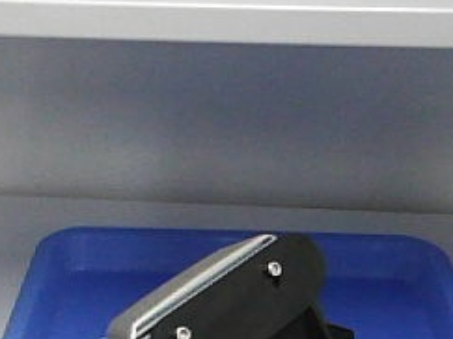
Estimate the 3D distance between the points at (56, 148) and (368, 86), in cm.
30.2
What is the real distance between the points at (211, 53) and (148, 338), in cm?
58.8
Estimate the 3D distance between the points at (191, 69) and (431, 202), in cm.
26.3
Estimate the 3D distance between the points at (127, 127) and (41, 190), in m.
0.108
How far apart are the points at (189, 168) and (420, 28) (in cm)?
46.2
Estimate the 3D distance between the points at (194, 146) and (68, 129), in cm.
12.3
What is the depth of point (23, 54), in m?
0.856
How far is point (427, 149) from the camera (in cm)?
86.1
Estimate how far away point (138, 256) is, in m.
0.769
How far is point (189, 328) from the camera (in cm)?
29.1
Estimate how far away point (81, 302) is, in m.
0.728
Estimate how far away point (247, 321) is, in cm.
30.3
